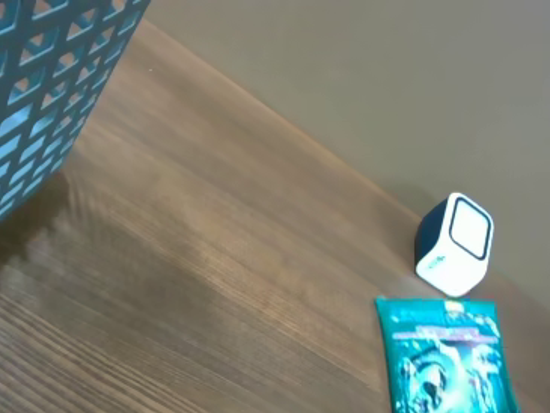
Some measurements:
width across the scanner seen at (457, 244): 4.5 inches
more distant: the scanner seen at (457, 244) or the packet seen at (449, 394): the scanner
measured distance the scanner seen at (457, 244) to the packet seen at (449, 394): 8.8 inches
